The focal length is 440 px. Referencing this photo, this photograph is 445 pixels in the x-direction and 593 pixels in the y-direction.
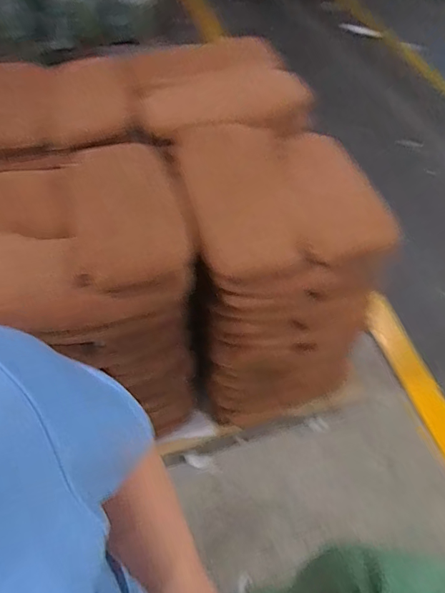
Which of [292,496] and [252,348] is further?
[292,496]

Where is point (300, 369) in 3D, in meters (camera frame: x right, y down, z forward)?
(0.215, 0.202, 1.203)

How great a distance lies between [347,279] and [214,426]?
68.0cm

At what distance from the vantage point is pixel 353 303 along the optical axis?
1.033m

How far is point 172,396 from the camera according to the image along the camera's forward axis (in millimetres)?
1150

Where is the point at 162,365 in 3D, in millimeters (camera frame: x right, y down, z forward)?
(-145, 167, 1062)

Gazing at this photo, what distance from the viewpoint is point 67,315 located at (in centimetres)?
85.4

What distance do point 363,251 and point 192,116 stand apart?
0.714m

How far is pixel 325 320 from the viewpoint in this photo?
3.519 ft

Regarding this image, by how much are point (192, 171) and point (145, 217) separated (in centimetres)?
18.2

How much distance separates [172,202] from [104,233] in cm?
17.8

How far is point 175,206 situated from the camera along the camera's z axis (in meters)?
1.048

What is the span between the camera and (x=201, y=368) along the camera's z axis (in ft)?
3.966

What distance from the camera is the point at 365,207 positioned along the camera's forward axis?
3.138ft

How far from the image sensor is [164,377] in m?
1.092

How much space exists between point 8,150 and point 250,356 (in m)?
0.786

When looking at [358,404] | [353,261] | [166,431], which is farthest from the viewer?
[358,404]

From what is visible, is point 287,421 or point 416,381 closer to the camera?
point 287,421

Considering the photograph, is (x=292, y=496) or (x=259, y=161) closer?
(x=259, y=161)

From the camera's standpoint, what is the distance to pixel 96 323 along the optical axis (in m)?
0.878

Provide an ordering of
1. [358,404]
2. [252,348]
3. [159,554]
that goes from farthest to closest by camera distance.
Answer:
[358,404] > [252,348] > [159,554]

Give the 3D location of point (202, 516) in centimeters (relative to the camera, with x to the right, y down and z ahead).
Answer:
(-6.1, 68.1, 135.5)

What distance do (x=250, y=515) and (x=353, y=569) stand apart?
645 mm
